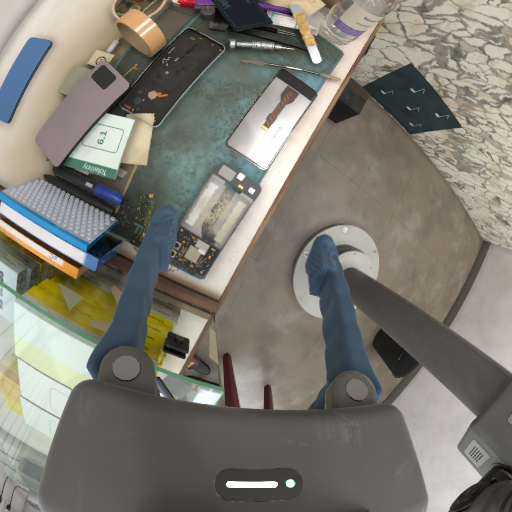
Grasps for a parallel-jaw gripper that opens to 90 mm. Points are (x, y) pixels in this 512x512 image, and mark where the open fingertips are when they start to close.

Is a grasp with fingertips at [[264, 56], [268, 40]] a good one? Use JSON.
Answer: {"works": true}

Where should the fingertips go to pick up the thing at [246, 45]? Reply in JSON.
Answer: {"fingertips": [[257, 39], [258, 56]]}

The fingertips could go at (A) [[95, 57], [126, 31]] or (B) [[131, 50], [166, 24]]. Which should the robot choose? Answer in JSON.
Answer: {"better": "B", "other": "finger_hits_object"}

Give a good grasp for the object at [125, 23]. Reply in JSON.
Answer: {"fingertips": [[121, 48], [159, 15]]}

